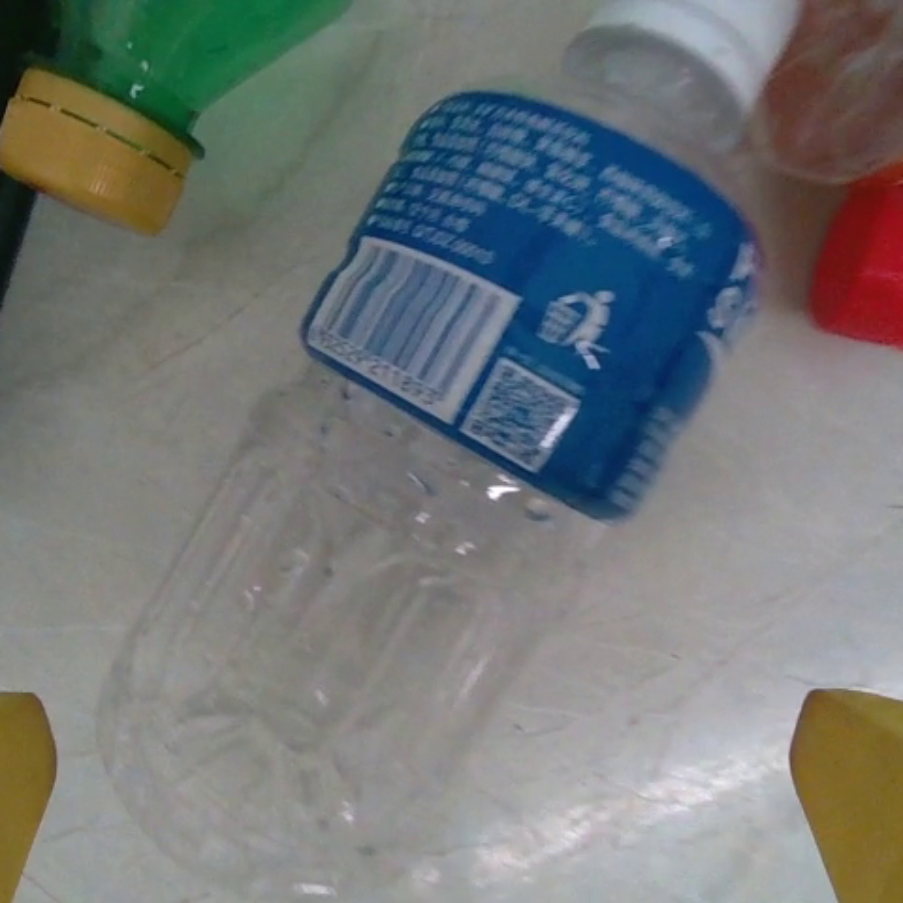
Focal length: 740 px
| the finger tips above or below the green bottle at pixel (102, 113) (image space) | below |
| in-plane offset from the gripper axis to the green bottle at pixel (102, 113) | left 5.1 centimeters; up 7.0 centimeters |
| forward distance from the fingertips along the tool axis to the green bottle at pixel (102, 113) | 6.2 centimeters |
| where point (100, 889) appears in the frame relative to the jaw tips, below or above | below |
